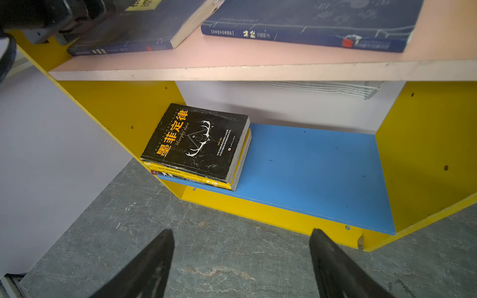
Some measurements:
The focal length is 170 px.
Query: What is the depth of the navy book near (375, 25) relative to the black book near (196, 142), as seen from the camera: farther or closer?
Result: closer
Query: Is the black book near (196, 142) found to the left or right of the navy book near (375, 25) in this wrist-cam image?
Result: left
Query: To get the black book near (196, 142) to the navy book near (375, 25), which way does it have to go in the frame: down or up?
Result: up
Query: With respect to the blue board near (312, 172), where is the navy book near (375, 25) in depth from the camera: farther or closer?
Result: closer
Query: Can you tell if the blue board near (312, 172) is to the left of your hand?
Result: no
